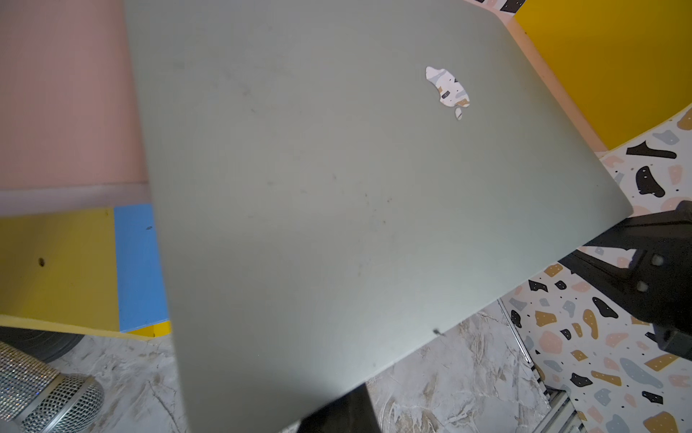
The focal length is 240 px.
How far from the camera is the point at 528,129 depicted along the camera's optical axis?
0.17 m

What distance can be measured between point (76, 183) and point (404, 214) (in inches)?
4.14

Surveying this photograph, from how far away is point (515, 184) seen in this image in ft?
0.45

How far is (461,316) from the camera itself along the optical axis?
8.9 cm

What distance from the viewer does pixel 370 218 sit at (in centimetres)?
9.0

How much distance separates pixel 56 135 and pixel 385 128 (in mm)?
115

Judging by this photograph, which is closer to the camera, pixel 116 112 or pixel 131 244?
pixel 116 112

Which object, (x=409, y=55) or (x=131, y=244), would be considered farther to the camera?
(x=131, y=244)

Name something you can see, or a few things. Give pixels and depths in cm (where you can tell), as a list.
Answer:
- glittery microphone (45,397)
- lid (336,206): 8.7 cm

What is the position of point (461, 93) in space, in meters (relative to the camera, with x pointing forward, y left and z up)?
(0.154, -0.076, 0.078)

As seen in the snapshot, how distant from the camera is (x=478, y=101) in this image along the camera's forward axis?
0.16 m

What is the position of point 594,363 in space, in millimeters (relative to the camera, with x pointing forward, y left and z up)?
(576, -603, -306)

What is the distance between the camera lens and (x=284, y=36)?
109mm

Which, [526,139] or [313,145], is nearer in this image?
[313,145]

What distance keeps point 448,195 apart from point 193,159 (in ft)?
0.34

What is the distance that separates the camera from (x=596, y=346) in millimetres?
567

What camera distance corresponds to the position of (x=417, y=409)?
486 mm

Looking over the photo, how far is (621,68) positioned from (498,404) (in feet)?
2.05
